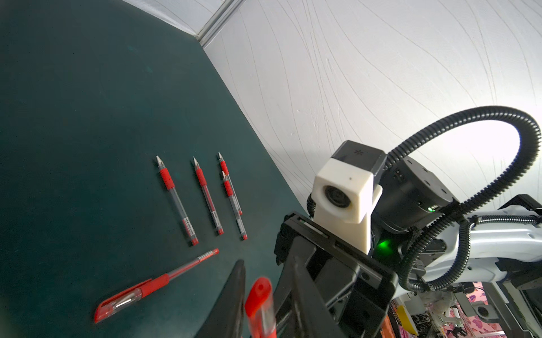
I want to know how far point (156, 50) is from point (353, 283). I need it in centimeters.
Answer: roughly 52.5 cm
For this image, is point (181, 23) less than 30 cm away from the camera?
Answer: no
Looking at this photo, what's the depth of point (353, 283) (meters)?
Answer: roughly 0.145 m
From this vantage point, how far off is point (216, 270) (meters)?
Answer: roughly 0.278 m
